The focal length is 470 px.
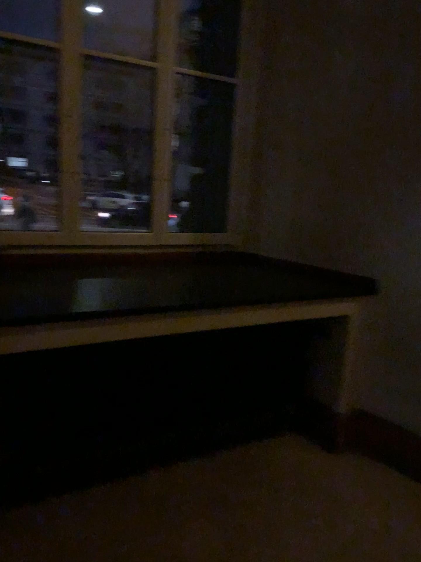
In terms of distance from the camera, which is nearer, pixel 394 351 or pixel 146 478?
pixel 146 478

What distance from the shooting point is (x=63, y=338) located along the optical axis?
1.71 meters

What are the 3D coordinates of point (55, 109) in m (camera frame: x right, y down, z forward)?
(-0.82, -0.88, 2.48)

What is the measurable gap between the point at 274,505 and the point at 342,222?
147 centimetres

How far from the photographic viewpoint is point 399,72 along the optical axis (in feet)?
7.39

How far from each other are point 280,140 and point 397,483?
6.50ft

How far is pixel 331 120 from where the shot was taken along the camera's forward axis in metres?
2.56

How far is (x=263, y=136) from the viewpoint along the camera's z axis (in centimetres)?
294

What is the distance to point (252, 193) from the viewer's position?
9.95 feet

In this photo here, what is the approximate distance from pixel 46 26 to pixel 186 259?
4.90 ft

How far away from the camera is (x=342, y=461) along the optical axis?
246 cm

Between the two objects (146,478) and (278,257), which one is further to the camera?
(278,257)

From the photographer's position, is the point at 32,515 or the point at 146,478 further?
the point at 146,478

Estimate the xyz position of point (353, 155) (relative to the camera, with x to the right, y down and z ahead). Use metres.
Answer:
(0.76, -0.63, 2.48)

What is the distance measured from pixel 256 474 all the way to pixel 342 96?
200cm

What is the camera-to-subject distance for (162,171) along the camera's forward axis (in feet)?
9.24

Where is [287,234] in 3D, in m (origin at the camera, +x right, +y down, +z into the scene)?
(0.48, -0.24, 2.86)

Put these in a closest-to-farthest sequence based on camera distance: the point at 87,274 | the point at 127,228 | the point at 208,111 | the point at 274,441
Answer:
the point at 87,274 → the point at 274,441 → the point at 127,228 → the point at 208,111

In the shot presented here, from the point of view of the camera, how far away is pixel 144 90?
2.70 metres

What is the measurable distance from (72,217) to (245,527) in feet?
5.85

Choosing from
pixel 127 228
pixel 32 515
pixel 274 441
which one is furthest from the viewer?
pixel 127 228

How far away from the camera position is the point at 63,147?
2.52 meters

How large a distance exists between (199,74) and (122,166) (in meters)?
0.88
